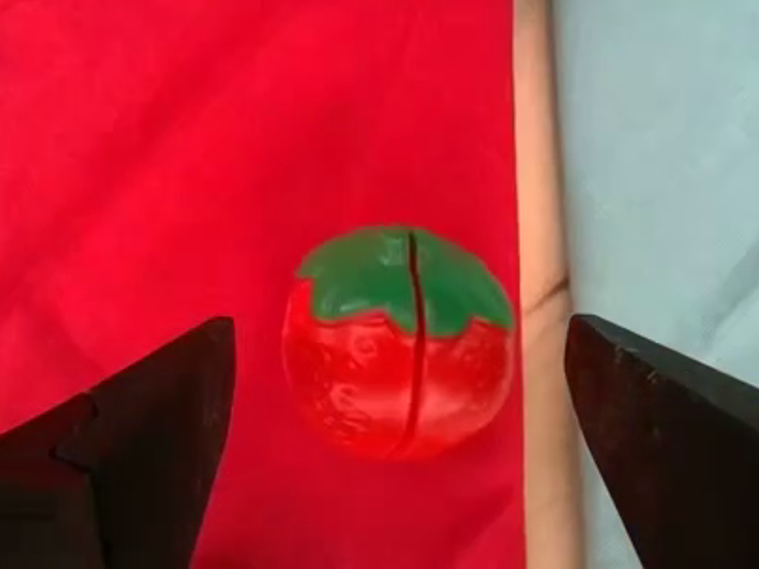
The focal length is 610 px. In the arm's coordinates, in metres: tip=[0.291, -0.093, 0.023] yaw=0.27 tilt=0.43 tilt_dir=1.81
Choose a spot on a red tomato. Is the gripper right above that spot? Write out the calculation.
Red tomato: at (402, 368)
Spot straight below the gripper: (386, 343)
Error right in the image ≈ 0.001 m
Error up in the image ≈ -0.003 m
Image right, in the arm's axes = (cos(yaw), sin(yaw)) = (cos(0.27), sin(0.27)) = (0.964, 0.267)
Image up, in the arm's axes = (-sin(yaw), cos(yaw)) = (-0.267, 0.964)
Move = error right × image right + error up × image up = 0.001 × (0.964, 0.267) + (-0.003) × (-0.267, 0.964) = (0.002, -0.003) m
Goal = tip + move = (0.291, -0.093) + (0.002, -0.003) = (0.293, -0.096) m
Distance to move = √(0.002² + (-0.003)²) = 0.004 m
Lined up (within 0.02 m)? 0.004 < 0.02, so yes
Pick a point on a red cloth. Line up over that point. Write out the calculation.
Red cloth: at (61, 136)
Spot straight below the gripper: (386, 343)
Error right in the image ≈ -0.073 m
Error up in the image ≈ 0.045 m
Image right, in the arm's axes = (cos(yaw), sin(yaw)) = (cos(0.27), sin(0.27)) = (0.964, 0.267)
Image up, in the arm's axes = (-sin(yaw), cos(yaw)) = (-0.267, 0.964)
Move = error right × image right + error up × image up = -0.073 × (0.964, 0.267) + 0.045 × (-0.267, 0.964) = (-0.082, 0.024) m
Goal = tip + move = (0.291, -0.093) + (-0.082, 0.024) = (0.209, -0.069) m
Distance to move = √((-0.082)² + 0.024²) = 0.085 m
Lined up already (within 0.02 m)? 0.085 ≥ 0.02, so no
